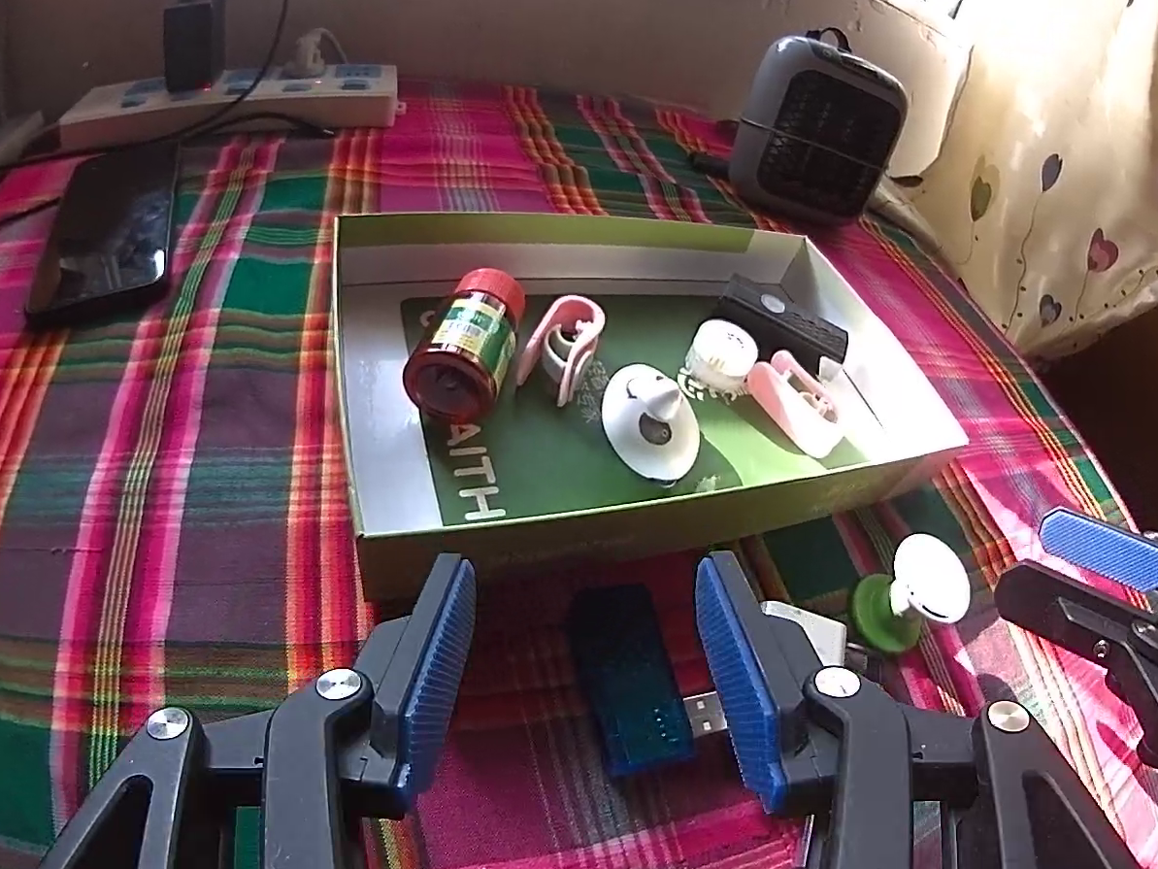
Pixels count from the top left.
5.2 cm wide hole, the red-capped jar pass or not Yes.
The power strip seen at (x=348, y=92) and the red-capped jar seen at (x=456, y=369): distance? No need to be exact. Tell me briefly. Looks like 27 cm.
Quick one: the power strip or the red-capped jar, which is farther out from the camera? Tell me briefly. The power strip is more distant.
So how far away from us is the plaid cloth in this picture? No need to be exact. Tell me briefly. About 17 cm from the camera.
